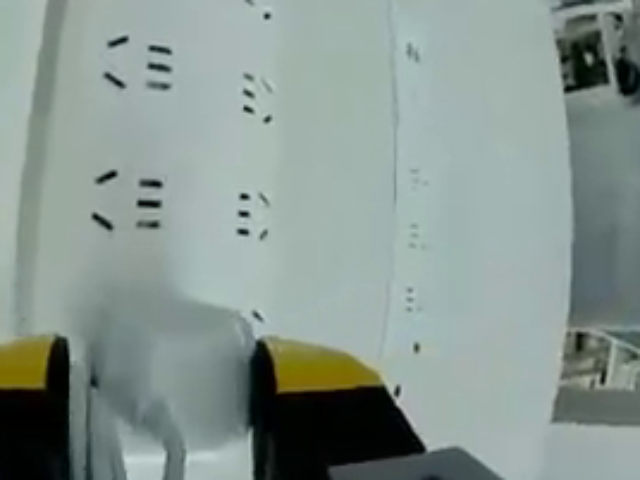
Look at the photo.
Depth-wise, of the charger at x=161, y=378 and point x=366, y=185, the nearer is the charger at x=161, y=378.
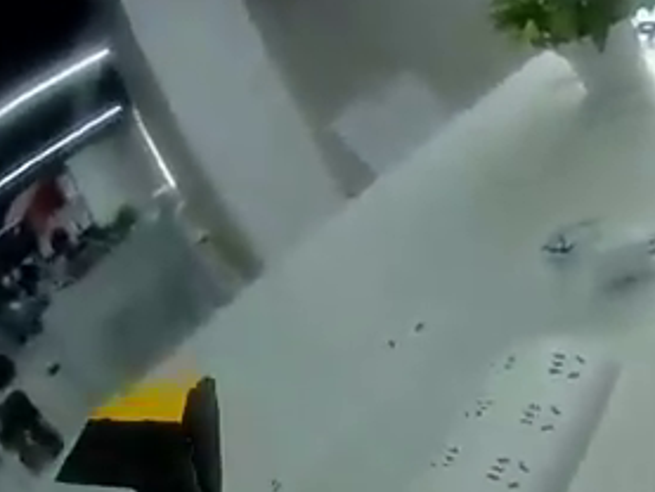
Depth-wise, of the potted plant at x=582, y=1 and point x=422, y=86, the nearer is the potted plant at x=582, y=1.
